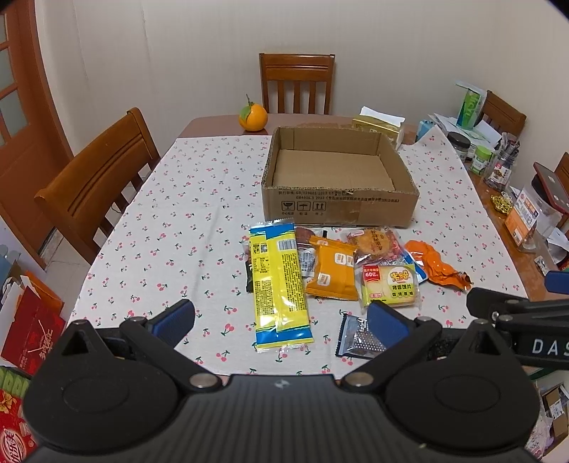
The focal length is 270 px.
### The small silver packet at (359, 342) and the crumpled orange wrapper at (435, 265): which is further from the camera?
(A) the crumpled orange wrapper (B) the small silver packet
(A) the crumpled orange wrapper

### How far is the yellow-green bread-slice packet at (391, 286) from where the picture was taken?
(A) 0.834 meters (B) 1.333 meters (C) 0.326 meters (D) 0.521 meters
(C) 0.326 meters

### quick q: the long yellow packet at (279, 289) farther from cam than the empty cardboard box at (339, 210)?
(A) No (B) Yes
(A) No

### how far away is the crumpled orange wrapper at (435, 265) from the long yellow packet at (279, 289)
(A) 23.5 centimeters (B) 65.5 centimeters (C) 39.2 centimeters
(A) 23.5 centimeters

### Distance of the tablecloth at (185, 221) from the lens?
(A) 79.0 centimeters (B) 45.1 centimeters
(B) 45.1 centimeters

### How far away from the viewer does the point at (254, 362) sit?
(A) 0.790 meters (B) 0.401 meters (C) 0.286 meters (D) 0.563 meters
(C) 0.286 meters

